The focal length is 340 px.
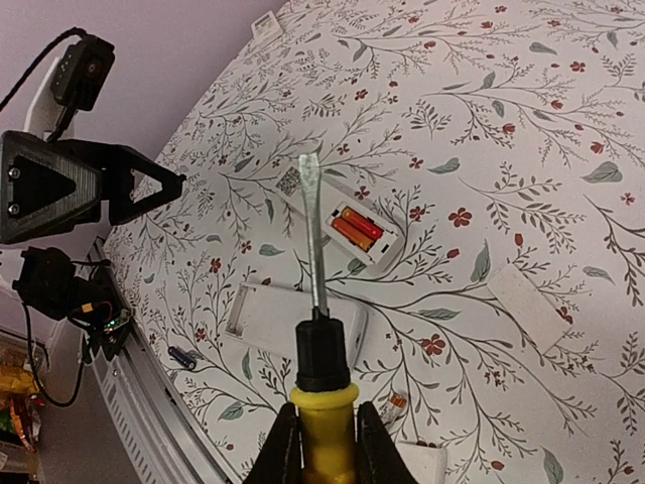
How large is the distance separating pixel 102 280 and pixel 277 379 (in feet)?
1.32

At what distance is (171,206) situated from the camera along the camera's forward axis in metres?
0.47

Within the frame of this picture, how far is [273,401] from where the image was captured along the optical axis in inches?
10.13

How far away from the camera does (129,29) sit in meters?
0.49

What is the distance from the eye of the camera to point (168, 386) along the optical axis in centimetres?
32.5

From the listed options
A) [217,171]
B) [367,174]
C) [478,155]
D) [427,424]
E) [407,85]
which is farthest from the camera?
[217,171]

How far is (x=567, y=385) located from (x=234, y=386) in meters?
0.26

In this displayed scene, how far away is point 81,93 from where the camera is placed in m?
0.19

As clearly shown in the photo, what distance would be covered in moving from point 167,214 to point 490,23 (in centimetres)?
49.8

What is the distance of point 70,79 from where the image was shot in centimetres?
17.2

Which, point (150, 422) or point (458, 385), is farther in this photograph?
point (150, 422)

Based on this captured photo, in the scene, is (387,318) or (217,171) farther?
(217,171)

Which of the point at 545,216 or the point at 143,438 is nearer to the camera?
the point at 545,216

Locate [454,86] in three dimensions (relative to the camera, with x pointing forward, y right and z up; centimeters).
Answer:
(30.0, 12.8, 15.2)

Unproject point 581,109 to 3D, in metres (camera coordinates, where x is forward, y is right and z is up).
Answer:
(0.220, 0.216, 0.110)

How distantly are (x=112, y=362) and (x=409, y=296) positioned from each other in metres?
0.41

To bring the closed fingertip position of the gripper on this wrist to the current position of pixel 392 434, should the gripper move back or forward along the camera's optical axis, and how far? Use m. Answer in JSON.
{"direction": "forward", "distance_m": 0.109}

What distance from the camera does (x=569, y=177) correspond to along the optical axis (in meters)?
0.21

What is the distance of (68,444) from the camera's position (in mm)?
391

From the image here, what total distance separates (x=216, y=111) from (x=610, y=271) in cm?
57.4

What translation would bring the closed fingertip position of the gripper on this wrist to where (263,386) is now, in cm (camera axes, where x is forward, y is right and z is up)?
(17.5, -5.2, -7.0)

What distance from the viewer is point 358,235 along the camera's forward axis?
10.22 inches

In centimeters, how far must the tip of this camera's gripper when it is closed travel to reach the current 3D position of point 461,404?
13.8

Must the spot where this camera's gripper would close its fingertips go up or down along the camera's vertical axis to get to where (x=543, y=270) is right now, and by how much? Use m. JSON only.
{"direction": "up", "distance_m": 0.032}

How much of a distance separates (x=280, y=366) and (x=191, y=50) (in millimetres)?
640

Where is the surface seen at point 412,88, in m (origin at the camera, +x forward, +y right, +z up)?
(0.327, 0.092, 0.158)

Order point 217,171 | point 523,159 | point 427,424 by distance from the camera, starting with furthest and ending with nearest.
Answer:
point 217,171 → point 523,159 → point 427,424
